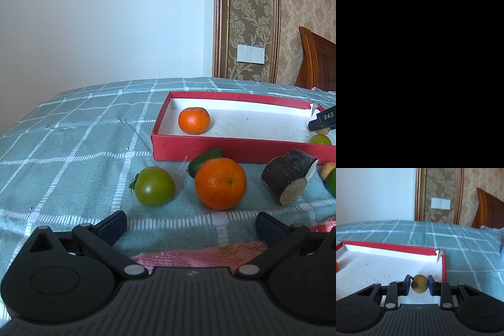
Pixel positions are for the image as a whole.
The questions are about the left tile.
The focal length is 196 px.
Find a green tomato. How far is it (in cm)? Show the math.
Location: (154, 186)
Edge pixels: (141, 170), (165, 204)
Span in pixels = √((165 − 141)² + (204 − 170)²) = 42 px
Physical span ≈ 3.4 cm
Distance from the camera = focal length × physical span / span in pixels = 196 × 3.4 / 42 = 15.9 cm
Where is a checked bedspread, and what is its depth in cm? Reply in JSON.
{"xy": [66, 136], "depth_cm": 27.4}
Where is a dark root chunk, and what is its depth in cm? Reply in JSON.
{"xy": [289, 175], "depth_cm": 15.6}
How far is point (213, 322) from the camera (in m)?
0.04
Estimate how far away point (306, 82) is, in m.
0.97
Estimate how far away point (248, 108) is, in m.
0.36
